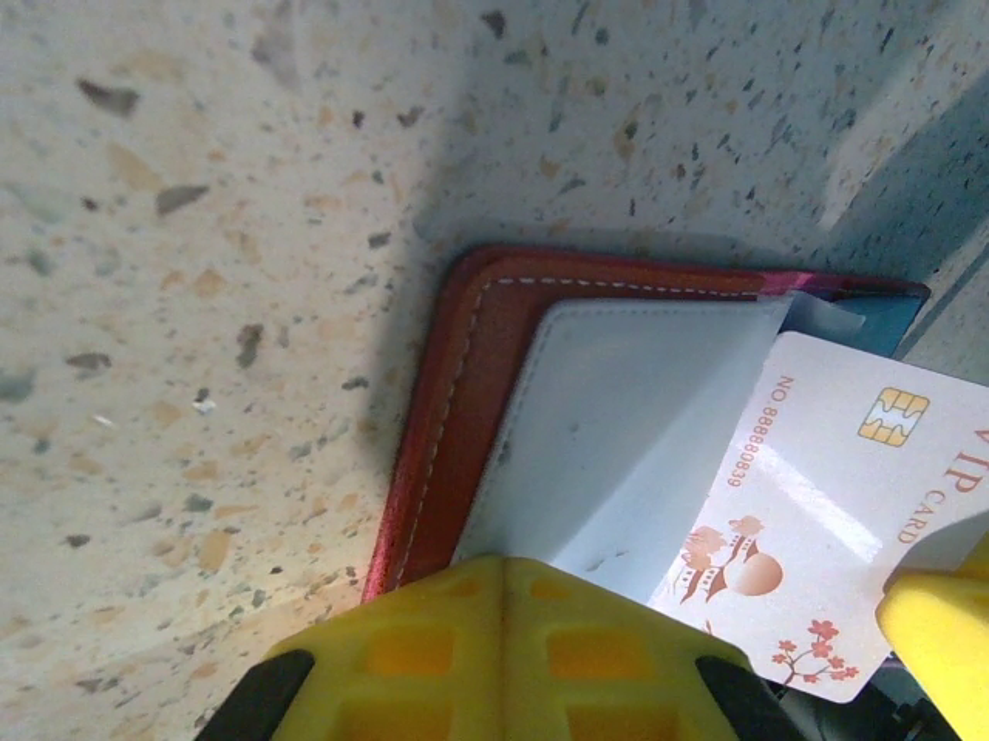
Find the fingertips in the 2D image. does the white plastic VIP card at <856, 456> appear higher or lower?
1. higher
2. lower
1. higher
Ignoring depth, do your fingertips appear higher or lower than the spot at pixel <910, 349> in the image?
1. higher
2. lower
2. lower
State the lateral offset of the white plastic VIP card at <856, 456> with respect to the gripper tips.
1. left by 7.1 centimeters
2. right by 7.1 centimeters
2. right by 7.1 centimeters
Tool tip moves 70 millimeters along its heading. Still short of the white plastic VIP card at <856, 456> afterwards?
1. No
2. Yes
1. No
